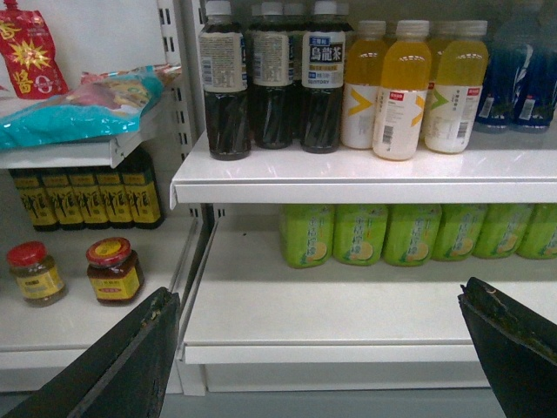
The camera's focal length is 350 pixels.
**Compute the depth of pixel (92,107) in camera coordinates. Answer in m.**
It's about 0.439 m away.

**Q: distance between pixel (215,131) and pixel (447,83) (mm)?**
The distance is about 349 mm.

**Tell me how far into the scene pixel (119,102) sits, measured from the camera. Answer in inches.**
I'd estimate 18.6 in.

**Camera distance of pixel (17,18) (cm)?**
Around 63.1 cm.

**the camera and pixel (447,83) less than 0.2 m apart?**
no

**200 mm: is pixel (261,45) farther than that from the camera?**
yes

